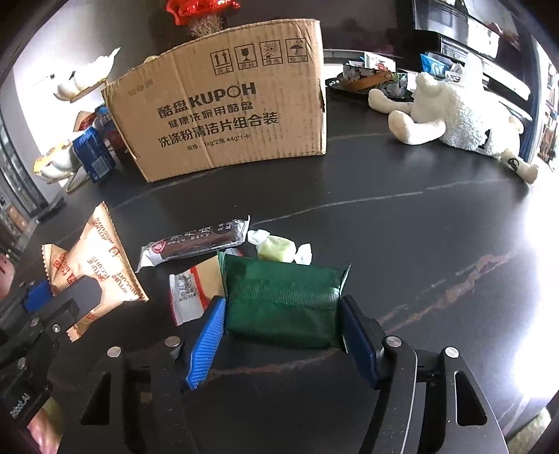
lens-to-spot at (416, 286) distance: 12.6cm
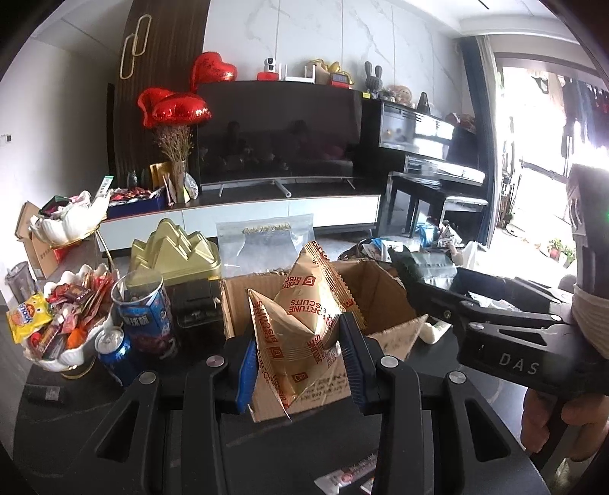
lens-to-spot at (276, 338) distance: 9.8cm
